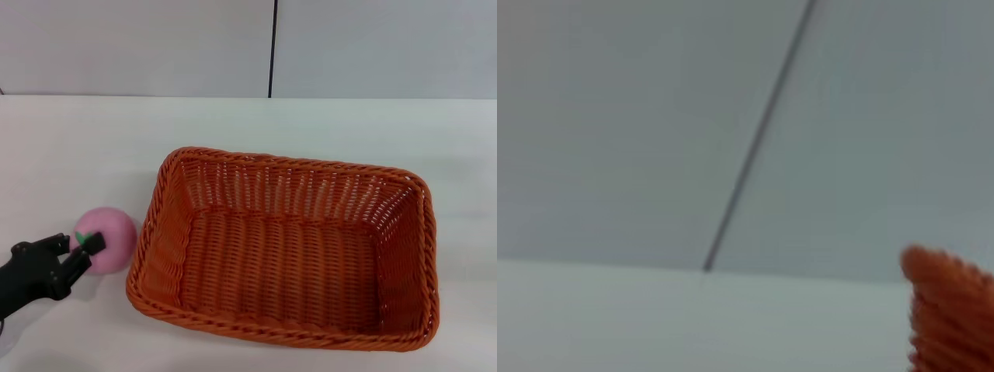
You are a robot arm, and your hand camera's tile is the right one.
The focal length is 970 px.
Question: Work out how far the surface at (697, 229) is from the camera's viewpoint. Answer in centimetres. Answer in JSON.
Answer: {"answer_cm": 59.1}

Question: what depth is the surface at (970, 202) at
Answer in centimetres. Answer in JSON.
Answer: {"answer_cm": 69.4}

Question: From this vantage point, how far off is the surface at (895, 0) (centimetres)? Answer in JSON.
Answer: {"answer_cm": 56.9}

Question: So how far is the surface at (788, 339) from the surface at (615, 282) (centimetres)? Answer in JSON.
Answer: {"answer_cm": 10.5}

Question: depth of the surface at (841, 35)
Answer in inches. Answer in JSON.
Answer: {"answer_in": 22.1}

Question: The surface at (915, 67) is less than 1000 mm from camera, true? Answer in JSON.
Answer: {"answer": true}

